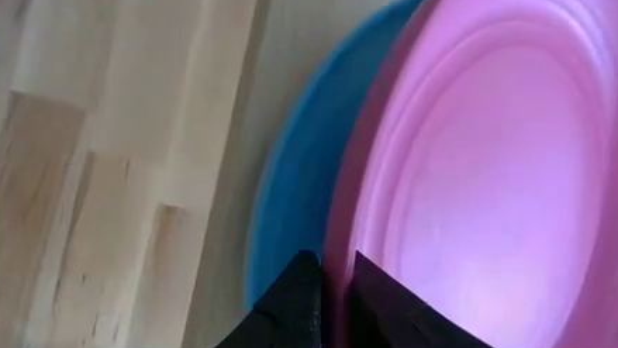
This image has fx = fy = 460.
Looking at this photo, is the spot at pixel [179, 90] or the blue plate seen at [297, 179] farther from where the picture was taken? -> the spot at pixel [179, 90]
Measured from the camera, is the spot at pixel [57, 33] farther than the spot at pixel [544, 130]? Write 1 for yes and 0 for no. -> 1
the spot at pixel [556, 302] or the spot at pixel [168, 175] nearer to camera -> the spot at pixel [556, 302]
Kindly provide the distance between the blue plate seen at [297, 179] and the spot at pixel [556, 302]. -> 120 mm
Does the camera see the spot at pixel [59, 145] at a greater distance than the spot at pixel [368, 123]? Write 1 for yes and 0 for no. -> 1
